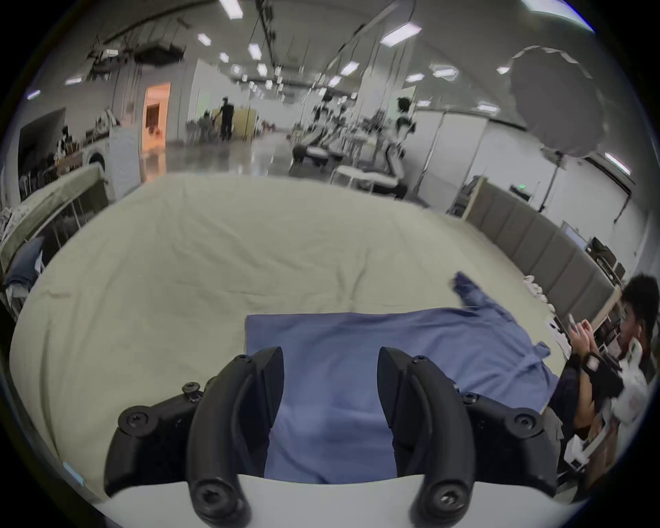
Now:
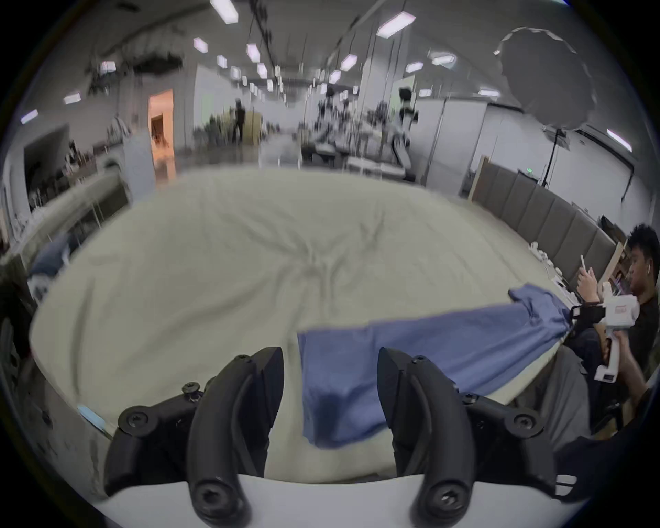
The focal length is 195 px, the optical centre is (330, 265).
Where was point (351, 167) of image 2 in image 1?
[341, 176]
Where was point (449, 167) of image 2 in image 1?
[443, 180]
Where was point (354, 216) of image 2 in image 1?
[331, 256]
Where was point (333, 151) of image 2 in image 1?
[326, 155]
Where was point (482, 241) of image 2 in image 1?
[478, 280]
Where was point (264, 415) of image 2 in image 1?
on the gripper
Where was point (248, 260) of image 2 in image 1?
[187, 330]
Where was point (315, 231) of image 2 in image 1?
[277, 284]
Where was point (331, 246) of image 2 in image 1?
[294, 311]
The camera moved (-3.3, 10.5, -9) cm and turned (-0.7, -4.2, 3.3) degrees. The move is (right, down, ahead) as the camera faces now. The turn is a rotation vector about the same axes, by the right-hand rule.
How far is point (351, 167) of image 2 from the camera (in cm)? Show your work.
Same point in image 1: (341, 176)
Lens distortion: too large to triangulate
Depth ≈ 155.9 cm
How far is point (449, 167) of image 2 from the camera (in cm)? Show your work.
Same point in image 1: (443, 180)
Lens distortion: too large to triangulate
Depth ≈ 257.8 cm
